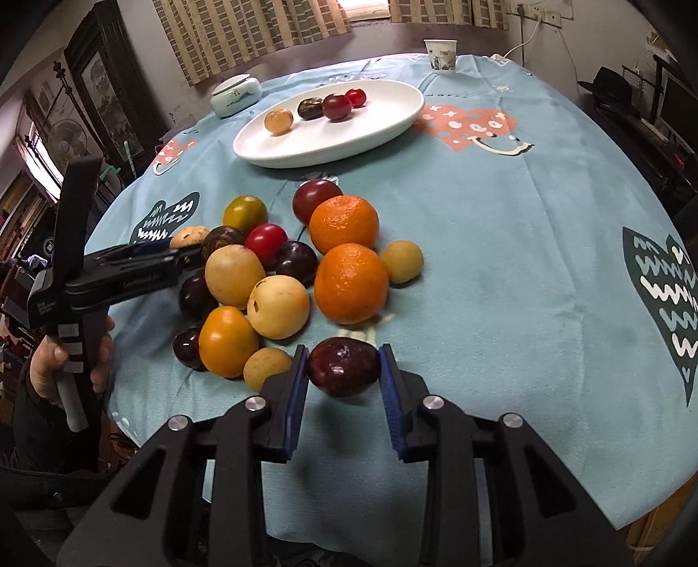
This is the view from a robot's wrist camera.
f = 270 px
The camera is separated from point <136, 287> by 5 in.
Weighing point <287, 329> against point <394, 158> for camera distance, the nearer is point <287, 329>.
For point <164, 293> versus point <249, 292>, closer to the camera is point <249, 292>.
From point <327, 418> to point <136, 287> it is 6 in.
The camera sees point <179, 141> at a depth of 20 in.
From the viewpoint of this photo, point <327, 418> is 5 in away.
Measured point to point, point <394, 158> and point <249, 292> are 8 in apart.
